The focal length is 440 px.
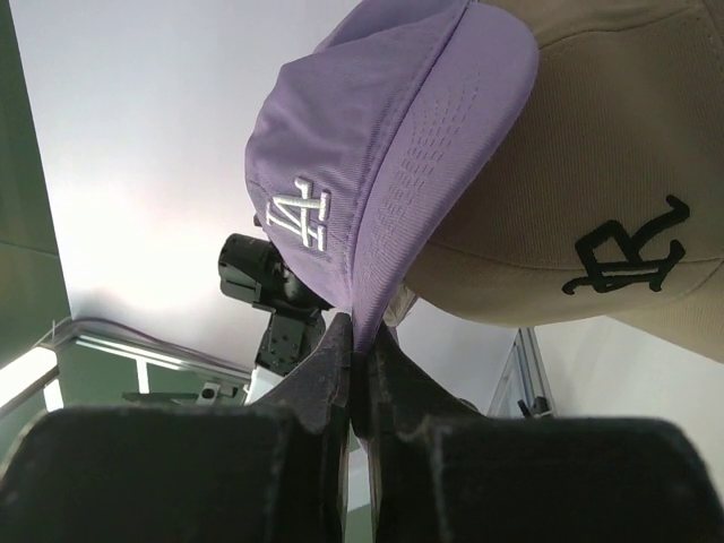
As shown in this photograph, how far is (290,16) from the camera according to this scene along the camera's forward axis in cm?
63.8

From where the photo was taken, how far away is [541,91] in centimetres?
15.5

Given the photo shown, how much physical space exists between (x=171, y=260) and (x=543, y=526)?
923mm

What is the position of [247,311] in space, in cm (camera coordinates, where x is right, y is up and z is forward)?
(-23.7, -8.1, 88.2)

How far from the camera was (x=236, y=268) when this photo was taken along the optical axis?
19.01 inches

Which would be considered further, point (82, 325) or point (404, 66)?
point (82, 325)

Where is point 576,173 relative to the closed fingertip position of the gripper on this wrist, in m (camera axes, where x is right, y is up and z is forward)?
(0.077, 0.052, 0.007)

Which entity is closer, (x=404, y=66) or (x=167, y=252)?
(x=404, y=66)

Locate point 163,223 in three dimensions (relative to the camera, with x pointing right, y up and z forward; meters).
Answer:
(-0.381, 0.090, 0.829)

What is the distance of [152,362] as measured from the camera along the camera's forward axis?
0.95 m

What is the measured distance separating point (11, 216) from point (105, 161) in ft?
5.08

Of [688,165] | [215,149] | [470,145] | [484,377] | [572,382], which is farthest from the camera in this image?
[484,377]

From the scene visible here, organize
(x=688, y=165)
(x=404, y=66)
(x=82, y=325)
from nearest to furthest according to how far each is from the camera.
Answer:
(x=404, y=66), (x=688, y=165), (x=82, y=325)

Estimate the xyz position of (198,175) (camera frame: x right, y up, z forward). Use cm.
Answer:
(-29.4, 16.7, 77.4)

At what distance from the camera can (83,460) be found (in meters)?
0.03

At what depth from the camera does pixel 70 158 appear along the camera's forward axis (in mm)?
805

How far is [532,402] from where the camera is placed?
0.61 meters

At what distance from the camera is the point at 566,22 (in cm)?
15.6

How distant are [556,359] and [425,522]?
59.5 cm

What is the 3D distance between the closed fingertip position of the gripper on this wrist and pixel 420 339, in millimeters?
703

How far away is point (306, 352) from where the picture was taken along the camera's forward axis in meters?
0.49

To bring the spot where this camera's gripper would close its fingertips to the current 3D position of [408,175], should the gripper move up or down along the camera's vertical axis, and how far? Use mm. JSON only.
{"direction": "up", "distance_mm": 41}

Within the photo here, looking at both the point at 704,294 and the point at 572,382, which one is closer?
the point at 704,294

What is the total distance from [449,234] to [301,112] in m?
0.07

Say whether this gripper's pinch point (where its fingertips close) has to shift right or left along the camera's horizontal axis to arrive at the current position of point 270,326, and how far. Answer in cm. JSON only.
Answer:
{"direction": "left", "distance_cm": 10.2}

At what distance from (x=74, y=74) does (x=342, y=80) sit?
2.648 ft

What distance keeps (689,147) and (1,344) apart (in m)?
2.91
